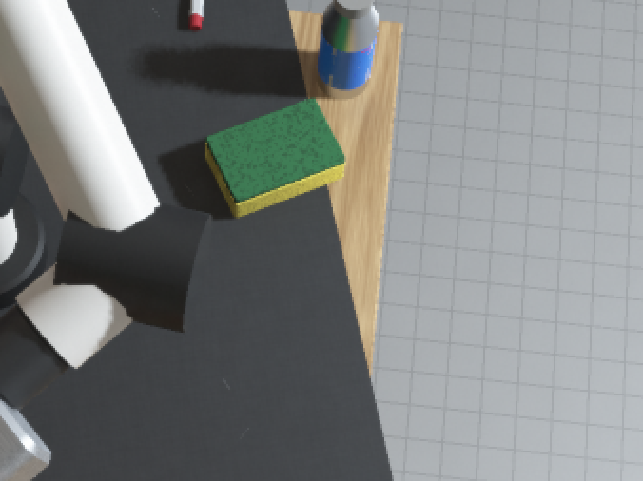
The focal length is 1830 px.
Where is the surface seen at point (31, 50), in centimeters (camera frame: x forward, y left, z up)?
(106.1, 16.7, 11.0)

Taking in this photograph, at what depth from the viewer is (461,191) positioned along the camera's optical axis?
98.23 inches

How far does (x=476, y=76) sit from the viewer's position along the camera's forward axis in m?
2.575

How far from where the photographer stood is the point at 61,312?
108.4 centimetres

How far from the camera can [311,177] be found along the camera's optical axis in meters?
1.430

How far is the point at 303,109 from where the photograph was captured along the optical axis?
144.7cm

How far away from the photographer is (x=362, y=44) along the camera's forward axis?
142.0 cm

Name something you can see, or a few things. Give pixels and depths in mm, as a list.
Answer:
- bottle [347,40]: 1413 mm

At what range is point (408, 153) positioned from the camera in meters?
2.515

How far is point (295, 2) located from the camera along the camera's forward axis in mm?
2610

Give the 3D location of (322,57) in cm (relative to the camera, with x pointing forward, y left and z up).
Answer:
(145.5, -0.1, 14.4)
